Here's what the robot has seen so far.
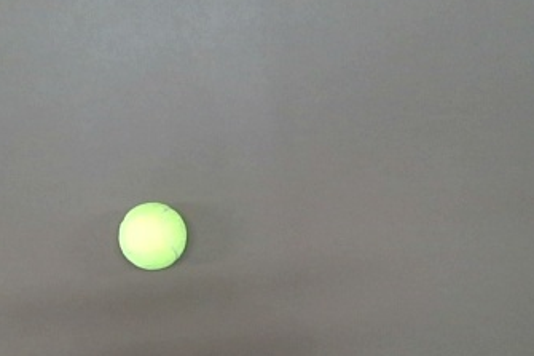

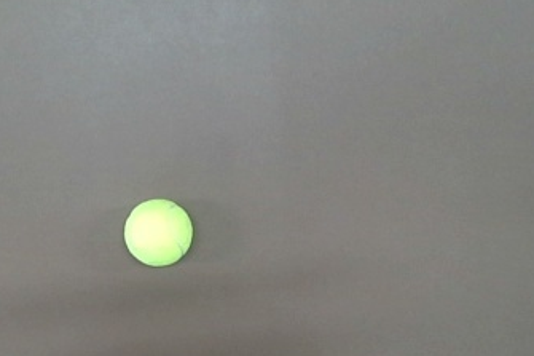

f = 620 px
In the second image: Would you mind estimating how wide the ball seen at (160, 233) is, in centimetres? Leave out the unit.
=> 6.8
